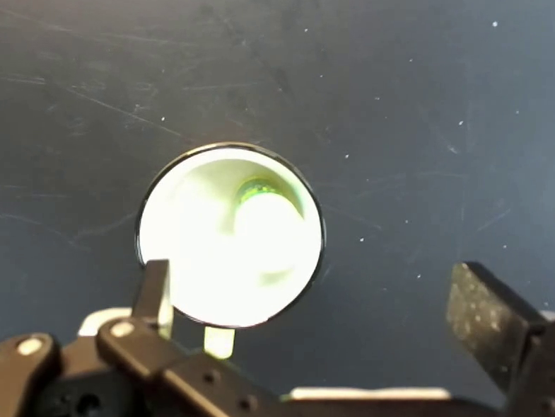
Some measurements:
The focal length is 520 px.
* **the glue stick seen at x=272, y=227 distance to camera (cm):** 24.2
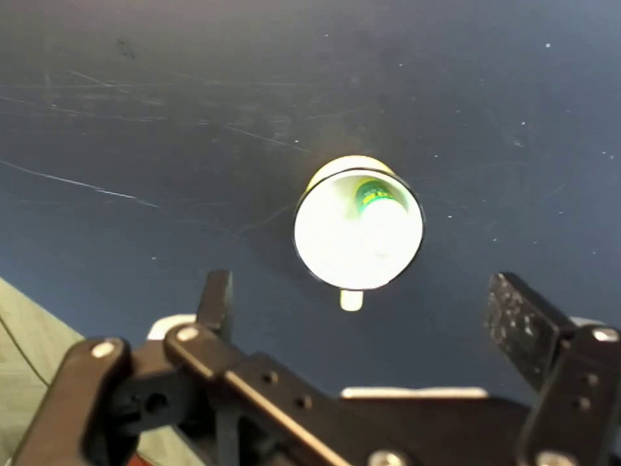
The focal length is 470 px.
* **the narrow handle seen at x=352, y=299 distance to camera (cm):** 38.5
